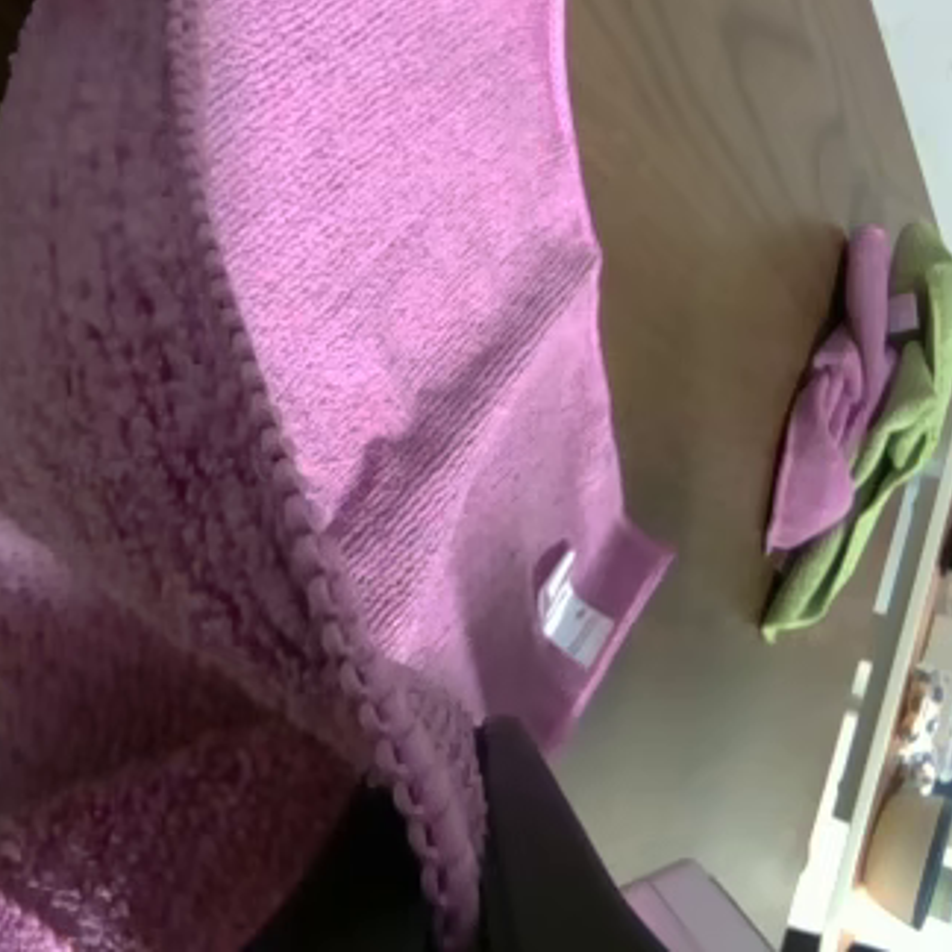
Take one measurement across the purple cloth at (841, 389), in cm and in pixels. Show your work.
Actual size ≈ 18.7 cm
Edge pixels: (793, 548), (887, 239)
Size in pixels = √((887 - 793)² + (548 - 239)²) = 323 px
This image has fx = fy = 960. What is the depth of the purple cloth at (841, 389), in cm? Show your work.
Distance = focal length · actual size / size in pixels = 960 · 18.7 / 323 = 55.6 cm
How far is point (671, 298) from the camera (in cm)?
37.0
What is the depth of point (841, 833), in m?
1.204
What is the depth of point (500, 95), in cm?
23.7
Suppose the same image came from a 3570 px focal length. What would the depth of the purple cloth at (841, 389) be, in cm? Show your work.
Distance = focal length · actual size / size in pixels = 3570 · 18.7 / 323 = 206.7 cm
